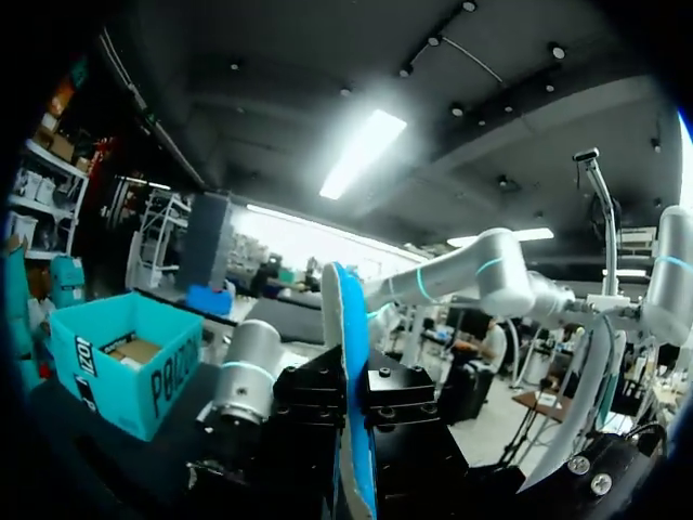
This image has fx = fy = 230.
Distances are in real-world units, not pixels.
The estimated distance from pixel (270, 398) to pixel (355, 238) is 5.07 m.
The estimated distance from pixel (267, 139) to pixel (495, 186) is 3.59 m.
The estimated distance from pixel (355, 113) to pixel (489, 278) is 2.55 m.
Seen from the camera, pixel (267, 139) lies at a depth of 3.00 m.
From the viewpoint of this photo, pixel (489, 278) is 0.41 m away.
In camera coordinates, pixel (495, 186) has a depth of 2.86 m.
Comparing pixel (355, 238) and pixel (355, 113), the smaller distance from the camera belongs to pixel (355, 113).
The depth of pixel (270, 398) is 0.30 m.
